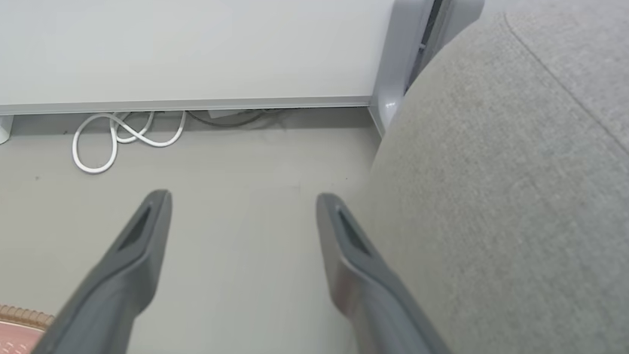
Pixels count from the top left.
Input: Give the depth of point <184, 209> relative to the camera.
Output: Roughly 51.9 cm.
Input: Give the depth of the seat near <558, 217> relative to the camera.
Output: Roughly 15.6 cm.
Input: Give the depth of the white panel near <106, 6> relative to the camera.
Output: Roughly 45.3 cm.
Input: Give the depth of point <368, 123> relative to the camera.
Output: Roughly 69.5 cm.
